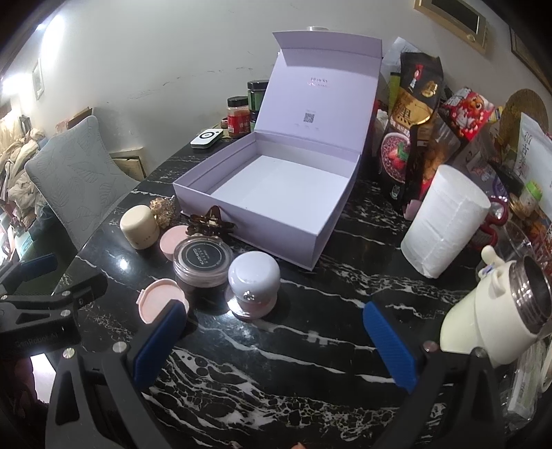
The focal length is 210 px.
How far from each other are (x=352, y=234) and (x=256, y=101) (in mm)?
373

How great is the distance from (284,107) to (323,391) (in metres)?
0.455

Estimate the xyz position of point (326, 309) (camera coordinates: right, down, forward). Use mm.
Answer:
(56, 76, 214)

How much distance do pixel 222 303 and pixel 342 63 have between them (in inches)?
18.36

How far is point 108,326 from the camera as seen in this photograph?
0.623 ft

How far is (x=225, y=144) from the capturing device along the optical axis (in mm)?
498

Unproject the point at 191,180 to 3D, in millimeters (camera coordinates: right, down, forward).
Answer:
(-132, -93, 310)

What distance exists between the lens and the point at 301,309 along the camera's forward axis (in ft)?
0.706

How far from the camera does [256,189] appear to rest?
35.2 cm

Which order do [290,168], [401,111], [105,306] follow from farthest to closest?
[290,168], [401,111], [105,306]

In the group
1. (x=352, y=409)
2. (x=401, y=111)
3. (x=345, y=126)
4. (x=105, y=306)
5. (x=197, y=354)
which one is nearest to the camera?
(x=352, y=409)

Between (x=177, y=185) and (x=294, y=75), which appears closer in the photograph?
(x=177, y=185)

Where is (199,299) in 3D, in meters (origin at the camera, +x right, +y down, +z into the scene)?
(-0.085, 0.069, 0.223)

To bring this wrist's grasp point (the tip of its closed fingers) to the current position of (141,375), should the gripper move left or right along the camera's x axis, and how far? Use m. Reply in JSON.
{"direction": "left", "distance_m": 0.050}

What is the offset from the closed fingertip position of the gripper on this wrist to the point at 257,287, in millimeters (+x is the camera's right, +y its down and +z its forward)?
(-16, 6, 54)

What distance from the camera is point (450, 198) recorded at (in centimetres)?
16.2

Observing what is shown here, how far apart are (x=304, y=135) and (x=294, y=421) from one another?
0.426 m

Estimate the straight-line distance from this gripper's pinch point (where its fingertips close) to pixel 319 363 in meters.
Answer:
0.104

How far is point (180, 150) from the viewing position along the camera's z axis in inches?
19.64

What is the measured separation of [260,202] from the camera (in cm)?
32.7

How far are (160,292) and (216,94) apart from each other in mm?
641

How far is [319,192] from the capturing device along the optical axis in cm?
34.4

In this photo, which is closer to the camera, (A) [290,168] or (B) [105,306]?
(B) [105,306]

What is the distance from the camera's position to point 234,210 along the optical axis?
24.4 centimetres

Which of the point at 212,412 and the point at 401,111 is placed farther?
the point at 401,111

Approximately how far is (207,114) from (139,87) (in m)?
0.375

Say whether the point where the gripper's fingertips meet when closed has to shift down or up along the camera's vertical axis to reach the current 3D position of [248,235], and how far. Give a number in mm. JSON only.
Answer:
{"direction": "up", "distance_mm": 41}
